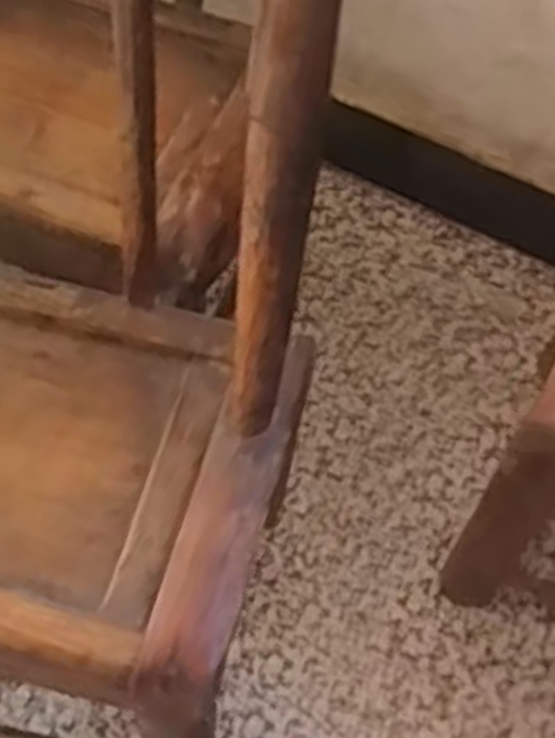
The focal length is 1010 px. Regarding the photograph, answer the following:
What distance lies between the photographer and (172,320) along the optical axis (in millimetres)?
688

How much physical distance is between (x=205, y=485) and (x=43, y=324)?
0.559 ft

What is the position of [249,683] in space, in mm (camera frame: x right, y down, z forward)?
(-24, 269, 861)

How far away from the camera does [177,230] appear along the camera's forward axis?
0.710 meters

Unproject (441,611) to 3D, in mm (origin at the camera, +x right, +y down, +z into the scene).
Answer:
(143, 213, 891)

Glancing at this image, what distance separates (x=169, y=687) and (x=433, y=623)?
1.260ft

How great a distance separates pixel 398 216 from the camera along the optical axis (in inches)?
44.24

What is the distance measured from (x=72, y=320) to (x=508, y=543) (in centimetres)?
35.1

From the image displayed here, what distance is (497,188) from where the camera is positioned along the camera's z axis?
1089 mm

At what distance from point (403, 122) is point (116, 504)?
1.962ft

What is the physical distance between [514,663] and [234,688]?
241mm

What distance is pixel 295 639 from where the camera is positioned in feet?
2.885

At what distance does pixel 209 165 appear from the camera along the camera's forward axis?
750mm

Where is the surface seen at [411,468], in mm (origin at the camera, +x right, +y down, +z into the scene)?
(127, 95, 965)

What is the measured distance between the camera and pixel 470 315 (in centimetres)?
105.2

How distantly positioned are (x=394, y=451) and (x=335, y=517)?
9.0 cm

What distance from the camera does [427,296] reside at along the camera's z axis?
41.89 inches

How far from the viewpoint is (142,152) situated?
23.92 inches
